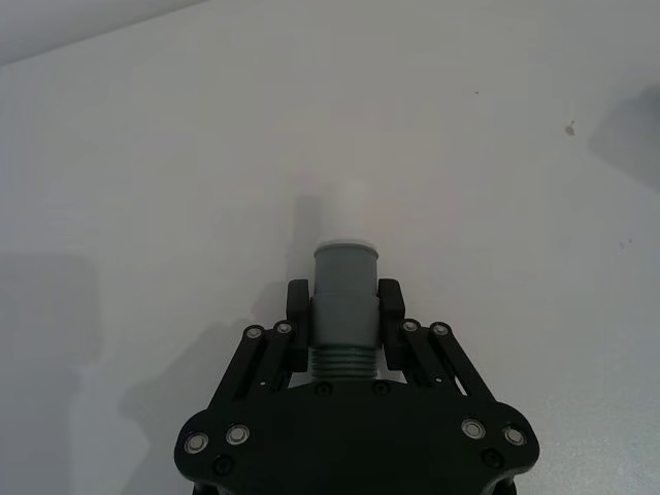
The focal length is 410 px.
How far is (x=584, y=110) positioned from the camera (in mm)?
206

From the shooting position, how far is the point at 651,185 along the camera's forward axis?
194 mm

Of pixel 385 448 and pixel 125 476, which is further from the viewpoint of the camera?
pixel 125 476

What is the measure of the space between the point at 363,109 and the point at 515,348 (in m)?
0.12

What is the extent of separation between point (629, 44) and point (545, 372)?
0.659 ft

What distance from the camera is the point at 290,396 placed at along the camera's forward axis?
0.11 m

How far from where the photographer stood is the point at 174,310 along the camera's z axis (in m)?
0.17

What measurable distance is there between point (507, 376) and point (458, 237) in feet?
0.19

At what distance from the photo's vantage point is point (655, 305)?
170 millimetres

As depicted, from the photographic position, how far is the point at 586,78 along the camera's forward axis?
0.703ft

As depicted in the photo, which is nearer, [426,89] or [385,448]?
[385,448]

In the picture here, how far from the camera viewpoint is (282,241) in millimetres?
185

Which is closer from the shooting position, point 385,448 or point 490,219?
point 385,448

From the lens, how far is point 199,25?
0.23m

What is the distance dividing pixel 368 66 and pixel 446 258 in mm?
108

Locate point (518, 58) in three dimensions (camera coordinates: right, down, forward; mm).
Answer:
(98, -99, 208)

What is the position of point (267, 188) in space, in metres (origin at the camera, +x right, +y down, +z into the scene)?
(-0.029, -0.029, 0.191)

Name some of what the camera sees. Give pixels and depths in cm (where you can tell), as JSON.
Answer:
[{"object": "dark ribbed hose", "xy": [341, 362], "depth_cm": 14.6}, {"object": "matte white spigot", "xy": [345, 211]}]
